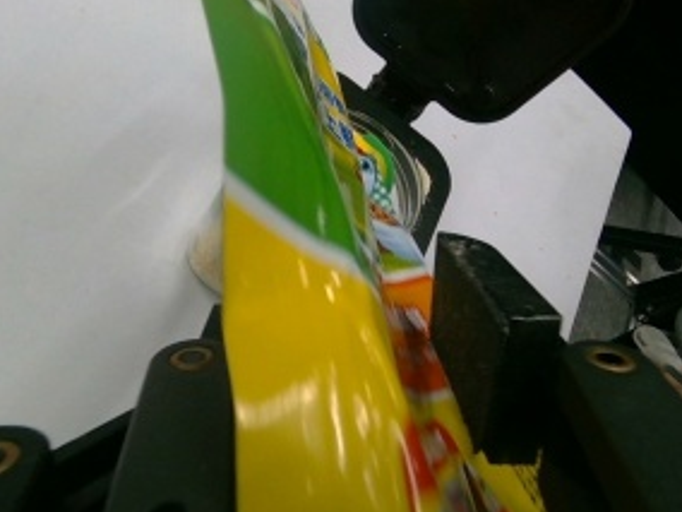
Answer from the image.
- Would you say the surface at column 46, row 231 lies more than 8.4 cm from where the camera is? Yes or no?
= yes
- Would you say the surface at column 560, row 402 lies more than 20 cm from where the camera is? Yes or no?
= no
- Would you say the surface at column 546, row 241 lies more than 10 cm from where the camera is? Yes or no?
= yes
